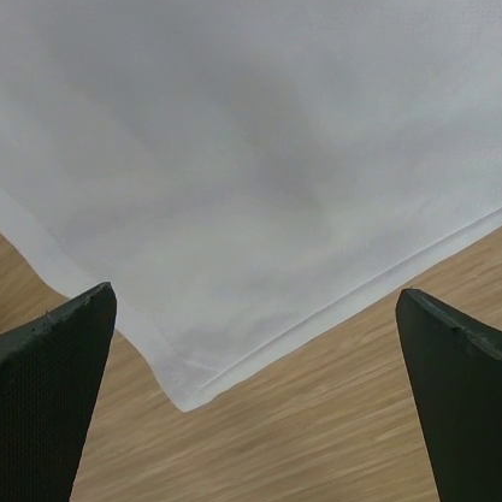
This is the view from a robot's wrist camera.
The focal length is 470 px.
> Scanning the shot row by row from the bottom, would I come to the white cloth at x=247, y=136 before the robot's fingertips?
no
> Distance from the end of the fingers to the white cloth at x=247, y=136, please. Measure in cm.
roughly 6.5 centimeters
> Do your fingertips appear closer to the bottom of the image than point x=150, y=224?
yes
